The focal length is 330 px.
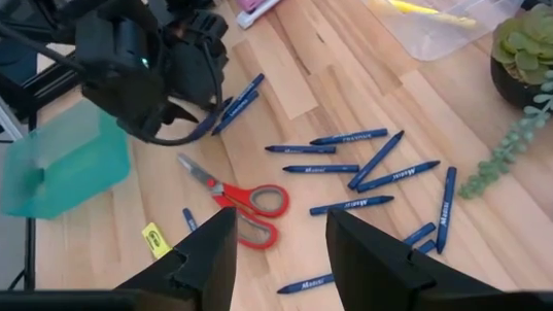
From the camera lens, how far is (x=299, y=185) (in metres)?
0.390

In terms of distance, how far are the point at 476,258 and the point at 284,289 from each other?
0.590 ft

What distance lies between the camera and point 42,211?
463 millimetres

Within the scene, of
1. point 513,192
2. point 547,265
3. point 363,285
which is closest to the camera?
point 363,285

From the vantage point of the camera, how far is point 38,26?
516 mm

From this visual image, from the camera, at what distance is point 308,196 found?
38.2cm

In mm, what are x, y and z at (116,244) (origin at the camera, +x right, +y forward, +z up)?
(-214, 429, -119)

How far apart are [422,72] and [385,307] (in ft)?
1.278

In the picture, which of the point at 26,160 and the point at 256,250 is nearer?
the point at 256,250

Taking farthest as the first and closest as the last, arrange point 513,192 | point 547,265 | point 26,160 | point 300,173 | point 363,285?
1. point 26,160
2. point 300,173
3. point 513,192
4. point 547,265
5. point 363,285

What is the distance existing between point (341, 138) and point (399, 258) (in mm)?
331

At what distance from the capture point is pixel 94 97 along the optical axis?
0.891ft

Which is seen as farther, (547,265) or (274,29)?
(274,29)

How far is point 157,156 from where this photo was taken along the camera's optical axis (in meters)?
0.475

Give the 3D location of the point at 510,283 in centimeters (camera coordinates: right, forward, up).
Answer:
(20.0, 29.5, -11.0)

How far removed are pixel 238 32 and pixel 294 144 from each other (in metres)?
0.234

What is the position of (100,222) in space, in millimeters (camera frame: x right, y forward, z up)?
(-250, 453, -96)

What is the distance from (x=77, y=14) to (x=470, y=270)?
0.404m

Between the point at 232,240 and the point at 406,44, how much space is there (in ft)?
1.363

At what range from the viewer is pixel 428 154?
0.363 m

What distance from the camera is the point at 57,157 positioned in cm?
52.9

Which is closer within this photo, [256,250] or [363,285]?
[363,285]

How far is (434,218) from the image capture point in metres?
0.334
